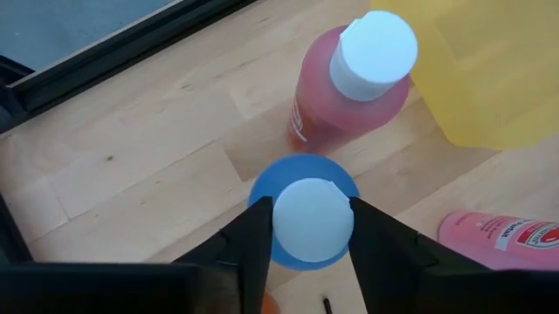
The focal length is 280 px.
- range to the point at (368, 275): 8.3 centimeters
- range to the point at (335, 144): 16.7 centimeters
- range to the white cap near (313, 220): 9.1 centimeters
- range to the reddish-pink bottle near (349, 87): 11.0 centimeters
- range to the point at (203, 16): 25.5 centimeters
